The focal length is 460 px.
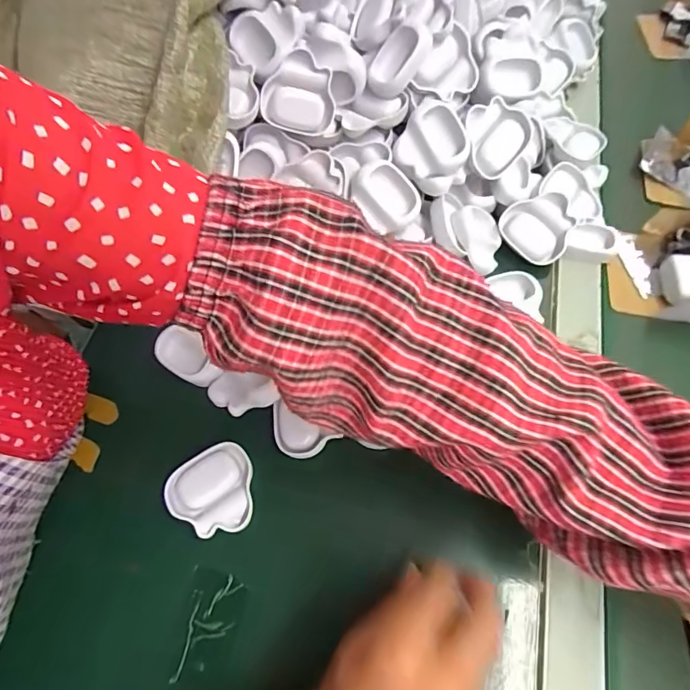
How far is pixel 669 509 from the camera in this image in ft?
0.715

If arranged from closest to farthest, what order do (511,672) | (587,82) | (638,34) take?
(511,672) → (587,82) → (638,34)

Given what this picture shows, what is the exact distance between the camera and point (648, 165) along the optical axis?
46.8 cm

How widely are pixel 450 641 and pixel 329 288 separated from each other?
0.183m

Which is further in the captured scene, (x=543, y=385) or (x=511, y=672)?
(x=511, y=672)

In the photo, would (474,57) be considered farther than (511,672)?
Yes

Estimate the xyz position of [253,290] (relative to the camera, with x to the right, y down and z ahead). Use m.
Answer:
(-0.035, -0.021, 0.176)

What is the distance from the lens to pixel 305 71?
380mm

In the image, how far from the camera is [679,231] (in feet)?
1.388

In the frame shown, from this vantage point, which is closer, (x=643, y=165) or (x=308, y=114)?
(x=308, y=114)

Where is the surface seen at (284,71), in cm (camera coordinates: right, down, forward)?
(-5.1, -22.7, 38.0)

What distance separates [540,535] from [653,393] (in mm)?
104

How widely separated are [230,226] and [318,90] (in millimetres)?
273

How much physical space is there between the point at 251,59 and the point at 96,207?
29.3 cm

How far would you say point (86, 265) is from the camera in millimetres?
169

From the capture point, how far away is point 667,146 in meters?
0.486

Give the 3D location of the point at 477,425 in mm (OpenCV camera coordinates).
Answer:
(62, 37, 213)

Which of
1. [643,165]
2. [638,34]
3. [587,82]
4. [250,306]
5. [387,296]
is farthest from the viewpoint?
[638,34]

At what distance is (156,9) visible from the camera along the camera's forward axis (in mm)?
342

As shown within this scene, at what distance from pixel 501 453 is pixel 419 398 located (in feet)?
0.152

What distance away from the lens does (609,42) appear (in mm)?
629

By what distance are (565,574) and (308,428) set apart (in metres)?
0.210

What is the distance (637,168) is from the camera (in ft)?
1.562
